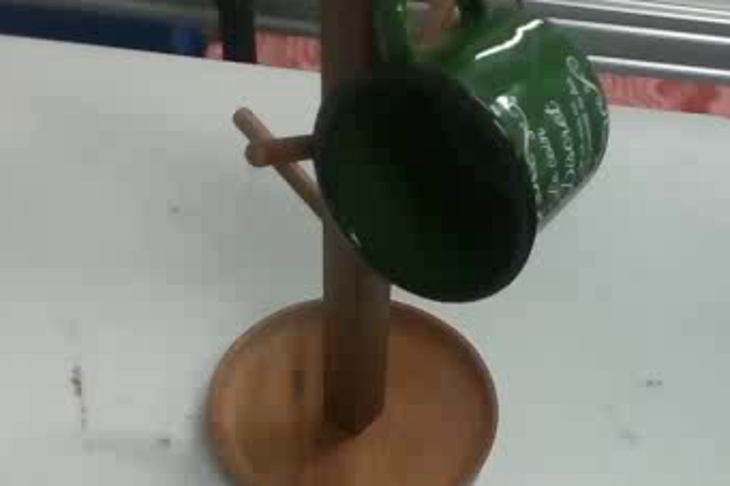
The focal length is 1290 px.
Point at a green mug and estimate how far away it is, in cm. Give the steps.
Location: (448, 153)
Endpoints: (368, 264), (527, 15)
Size in the image = √((527 − 368)² + (264 − 15)²) = 295 px
Real size ≈ 10.9 cm
Depth = focal length × real size / size in the image = 1290 × 10.9 / 295 = 47.7 cm
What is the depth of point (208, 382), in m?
0.689
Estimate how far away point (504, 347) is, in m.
0.724
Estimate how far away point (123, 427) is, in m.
0.666
